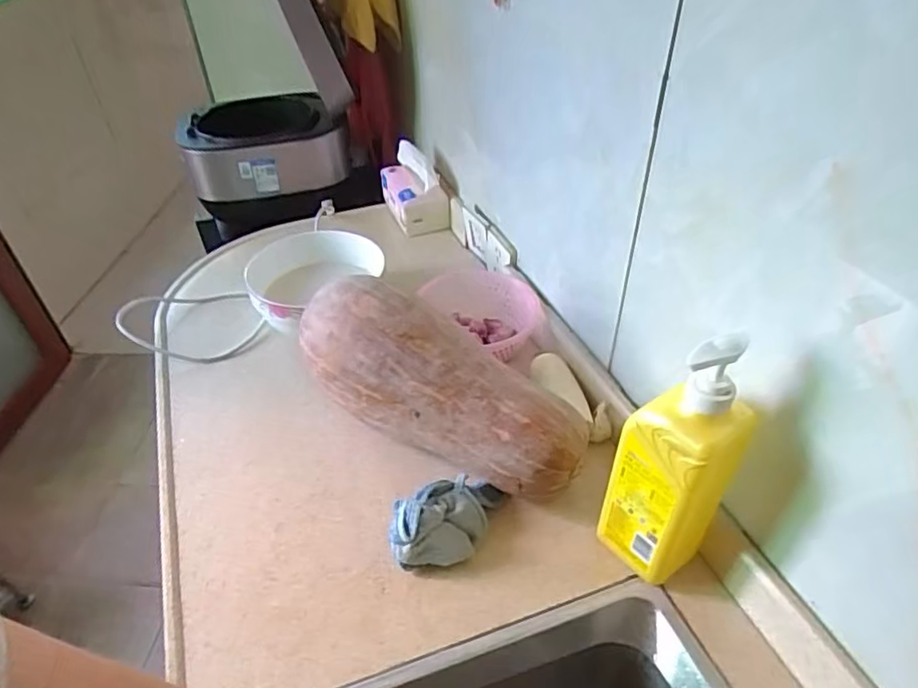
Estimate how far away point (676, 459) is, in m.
0.514
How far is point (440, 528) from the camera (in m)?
0.616
